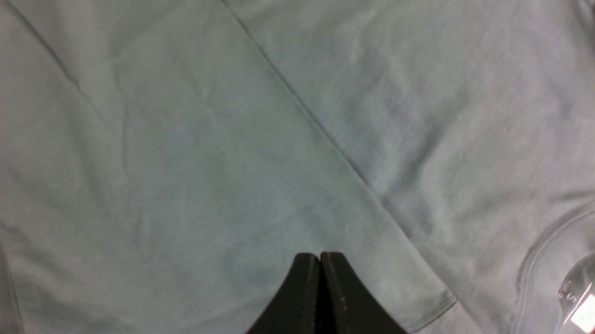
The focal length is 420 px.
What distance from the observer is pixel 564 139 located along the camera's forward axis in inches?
10.74

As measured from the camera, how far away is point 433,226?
26.4 cm

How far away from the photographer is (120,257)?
248 millimetres

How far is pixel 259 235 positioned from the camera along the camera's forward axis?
0.835ft

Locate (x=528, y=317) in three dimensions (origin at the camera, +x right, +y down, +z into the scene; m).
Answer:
(0.138, 0.089, 0.263)

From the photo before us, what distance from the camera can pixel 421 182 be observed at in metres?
0.264

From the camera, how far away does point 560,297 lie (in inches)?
10.39

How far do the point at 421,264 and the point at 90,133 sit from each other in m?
0.215

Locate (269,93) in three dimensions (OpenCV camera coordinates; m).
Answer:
(-0.023, -0.050, 0.259)

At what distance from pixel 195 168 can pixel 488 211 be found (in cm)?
18.4

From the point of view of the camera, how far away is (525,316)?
0.263 metres

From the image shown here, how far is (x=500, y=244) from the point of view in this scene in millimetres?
266

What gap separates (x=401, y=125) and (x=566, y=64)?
0.117 m

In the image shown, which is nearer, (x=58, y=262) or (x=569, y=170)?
(x=58, y=262)

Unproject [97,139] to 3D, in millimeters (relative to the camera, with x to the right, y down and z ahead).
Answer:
(-124, -21, 251)

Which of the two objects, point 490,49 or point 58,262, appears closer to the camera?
point 58,262

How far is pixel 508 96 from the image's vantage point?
0.889ft

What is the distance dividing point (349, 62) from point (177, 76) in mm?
106

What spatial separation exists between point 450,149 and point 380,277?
9.2cm

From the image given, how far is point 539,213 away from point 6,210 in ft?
1.061
